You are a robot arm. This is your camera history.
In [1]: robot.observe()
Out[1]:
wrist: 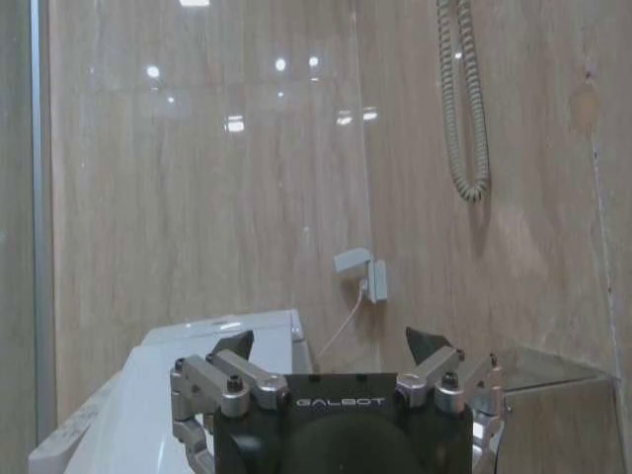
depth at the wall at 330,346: 105 cm
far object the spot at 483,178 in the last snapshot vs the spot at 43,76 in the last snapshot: the spot at 43,76 in the last snapshot
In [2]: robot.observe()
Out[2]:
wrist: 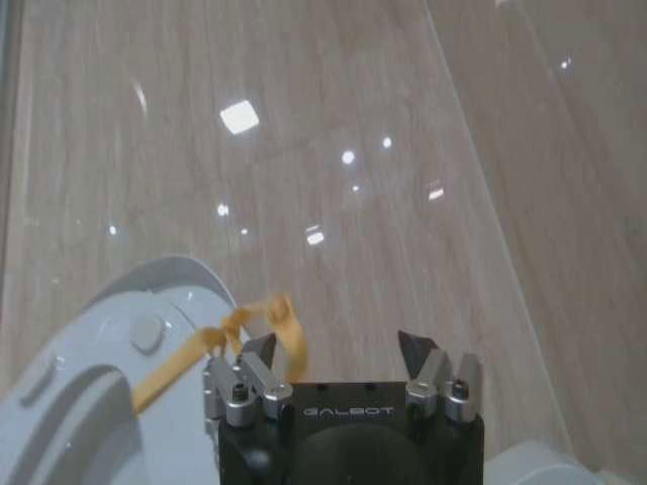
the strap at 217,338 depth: 29 cm
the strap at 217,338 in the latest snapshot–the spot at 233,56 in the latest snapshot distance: 73 cm
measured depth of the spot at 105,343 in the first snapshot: 103 cm
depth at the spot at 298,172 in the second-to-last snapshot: 112 cm
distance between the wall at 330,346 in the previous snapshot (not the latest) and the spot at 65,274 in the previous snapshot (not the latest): 88 cm
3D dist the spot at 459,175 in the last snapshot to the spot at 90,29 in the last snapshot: 115 cm
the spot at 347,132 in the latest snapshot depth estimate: 74 cm
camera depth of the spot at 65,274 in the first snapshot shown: 103 cm
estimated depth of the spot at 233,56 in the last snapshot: 86 cm
